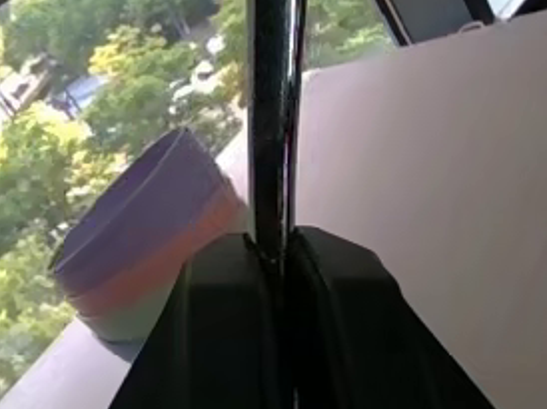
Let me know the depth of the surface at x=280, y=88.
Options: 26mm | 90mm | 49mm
90mm

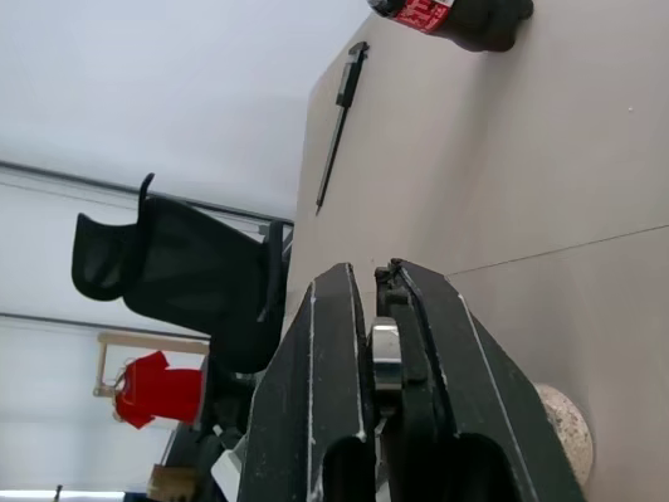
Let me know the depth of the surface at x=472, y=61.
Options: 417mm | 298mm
417mm

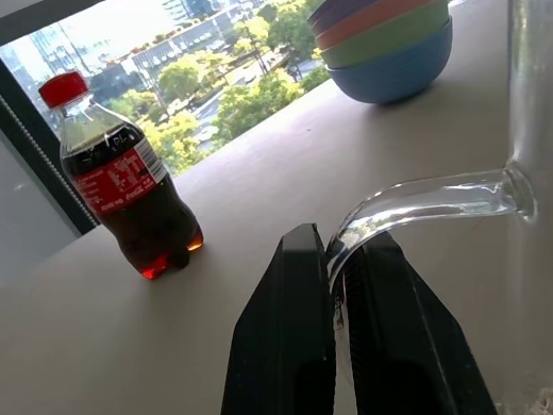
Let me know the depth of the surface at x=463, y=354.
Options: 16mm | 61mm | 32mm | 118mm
61mm

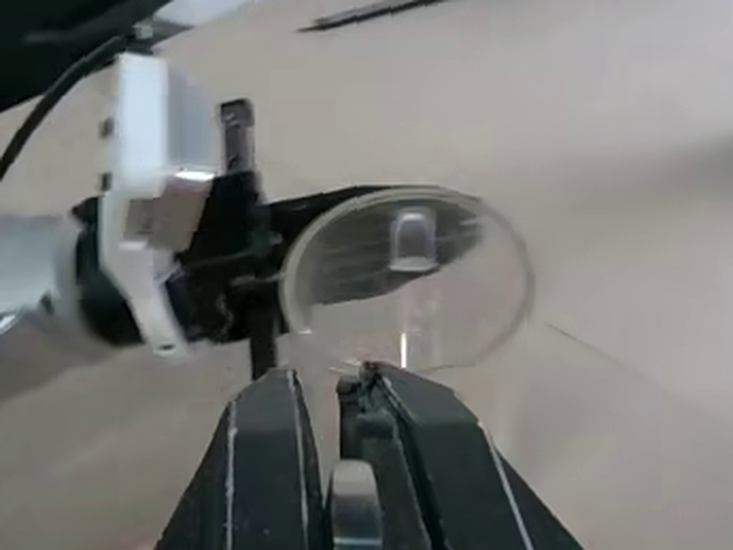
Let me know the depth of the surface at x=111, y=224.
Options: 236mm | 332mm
236mm

